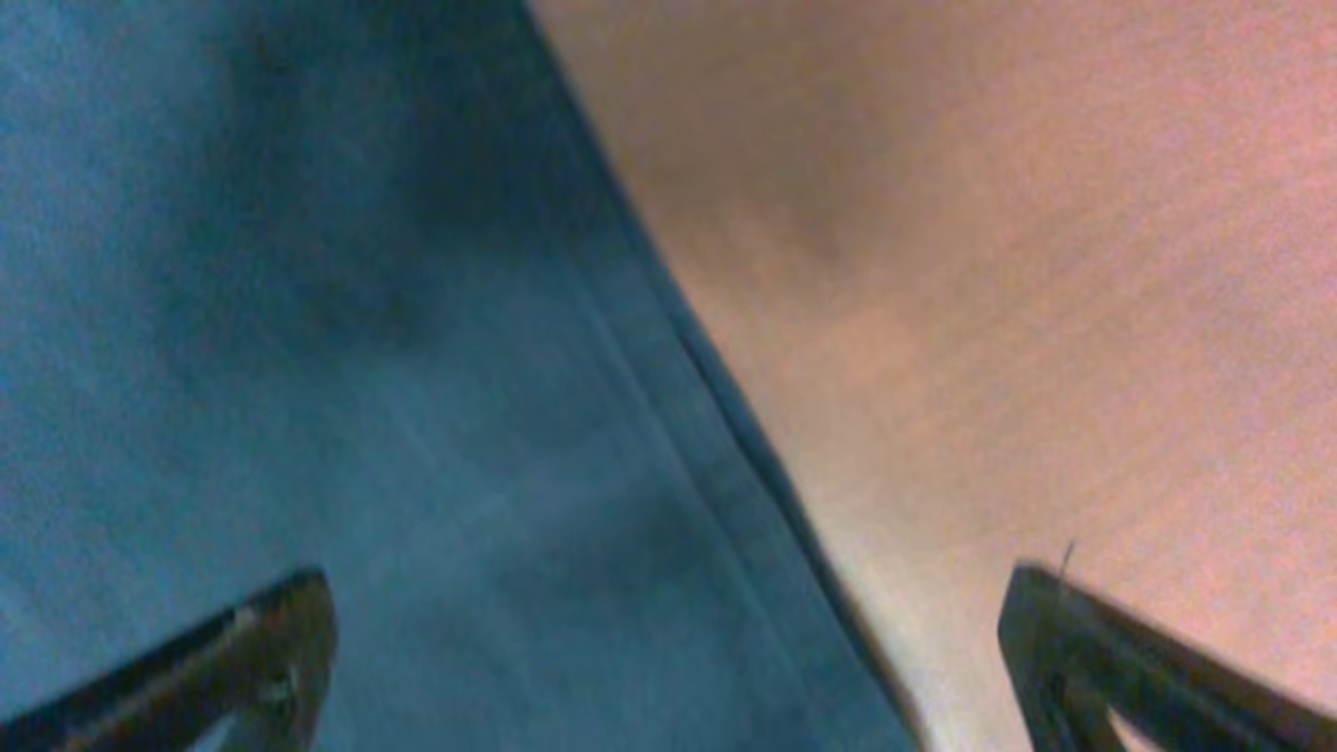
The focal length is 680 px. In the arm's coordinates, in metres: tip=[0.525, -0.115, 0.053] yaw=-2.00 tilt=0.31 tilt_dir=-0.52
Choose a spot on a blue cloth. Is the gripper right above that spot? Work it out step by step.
Blue cloth: pixel (360, 364)
Going straight down, the gripper lands at: (655, 491)
Error right in the image ≈ -0.066 m
Error up in the image ≈ 0.029 m
Image right, in the arm's axes = (cos(yaw), sin(yaw)) = (cos(-2.00), sin(-2.00)) = (-0.416, -0.909)
Image up, in the arm's axes = (-sin(yaw), cos(yaw)) = (0.909, -0.416)
Move = error right × image right + error up × image up = -0.066 × (-0.416, -0.909) + 0.029 × (0.909, -0.416) = (0.054, 0.048) m
New position = tip + move = (0.525, -0.115) + (0.054, 0.048) = (0.579, -0.067) m
Distance to move = √(0.054² + 0.048²) = 0.072 m
Lined up (within 0.02 m)? 0.072 ≥ 0.02, so no
